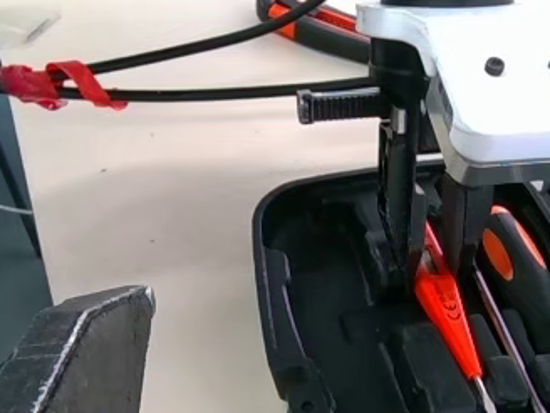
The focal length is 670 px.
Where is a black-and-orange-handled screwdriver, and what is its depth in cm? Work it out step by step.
Position in the image: (517, 271)
Endpoints: (496, 294), (549, 268)
Span in pixels = √((549 − 496)² + (294 − 268)²) = 59 px
True span ≈ 2.4 cm
Distance = focal length × true span / span in pixels = 670 × 2.4 / 59 = 27.3 cm
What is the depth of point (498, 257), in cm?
28.9
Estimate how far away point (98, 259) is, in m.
0.310
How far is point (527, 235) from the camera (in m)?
0.296
